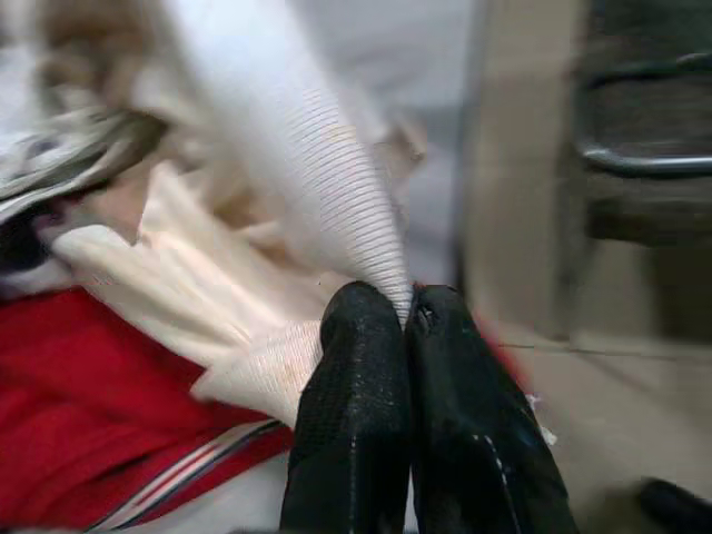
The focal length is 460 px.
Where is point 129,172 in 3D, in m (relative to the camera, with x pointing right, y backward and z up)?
(-0.097, -0.187, 0.040)

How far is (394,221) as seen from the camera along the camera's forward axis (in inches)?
3.48

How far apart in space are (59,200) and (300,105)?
14.1 cm

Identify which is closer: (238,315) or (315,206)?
(315,206)

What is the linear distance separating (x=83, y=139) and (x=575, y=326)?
892 millimetres

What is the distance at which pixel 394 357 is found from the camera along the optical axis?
0.069m

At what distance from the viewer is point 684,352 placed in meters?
0.855

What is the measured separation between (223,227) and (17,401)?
0.111m

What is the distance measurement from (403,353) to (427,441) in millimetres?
15

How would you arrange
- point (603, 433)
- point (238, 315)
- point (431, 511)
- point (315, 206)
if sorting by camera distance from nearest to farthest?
1. point (431, 511)
2. point (315, 206)
3. point (238, 315)
4. point (603, 433)

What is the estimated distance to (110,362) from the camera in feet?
0.585

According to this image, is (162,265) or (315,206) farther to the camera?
(162,265)

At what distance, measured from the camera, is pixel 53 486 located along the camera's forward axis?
0.535 ft

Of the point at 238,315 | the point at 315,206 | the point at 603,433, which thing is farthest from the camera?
the point at 603,433

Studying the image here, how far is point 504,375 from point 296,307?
0.229 feet

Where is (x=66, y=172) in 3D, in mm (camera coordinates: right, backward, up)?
(-121, -182, 39)

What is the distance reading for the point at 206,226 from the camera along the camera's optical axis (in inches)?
6.13

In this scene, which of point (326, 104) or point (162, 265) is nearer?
point (326, 104)

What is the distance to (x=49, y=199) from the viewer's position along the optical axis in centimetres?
18.3

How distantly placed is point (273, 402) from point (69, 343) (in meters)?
0.119

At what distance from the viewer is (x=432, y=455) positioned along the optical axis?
2.37 inches

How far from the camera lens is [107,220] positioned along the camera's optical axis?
17.4 cm

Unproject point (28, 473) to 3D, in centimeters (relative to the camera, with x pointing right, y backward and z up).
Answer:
(-12.2, -16.3, -7.6)
